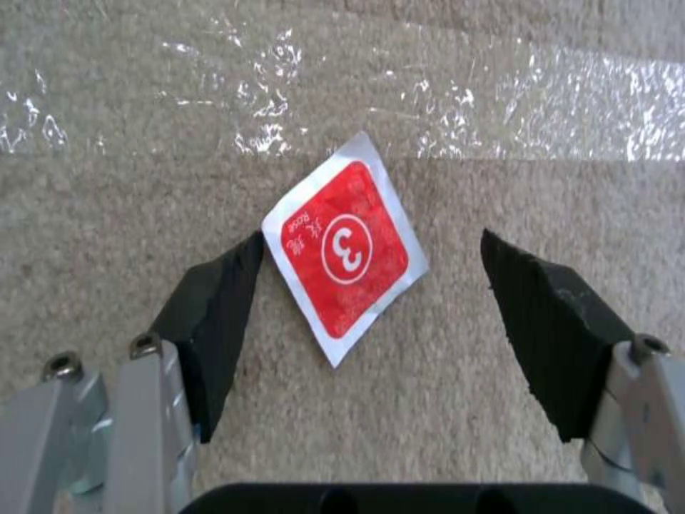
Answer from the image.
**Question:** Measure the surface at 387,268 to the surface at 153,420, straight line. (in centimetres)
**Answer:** 10.7 cm

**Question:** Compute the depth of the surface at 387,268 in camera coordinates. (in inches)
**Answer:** 6.1 in

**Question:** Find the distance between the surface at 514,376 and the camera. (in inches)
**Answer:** 7.3 in

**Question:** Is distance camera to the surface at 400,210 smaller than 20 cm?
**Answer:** yes

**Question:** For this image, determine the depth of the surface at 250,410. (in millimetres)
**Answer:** 140 mm

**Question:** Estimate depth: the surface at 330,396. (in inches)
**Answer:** 5.9 in

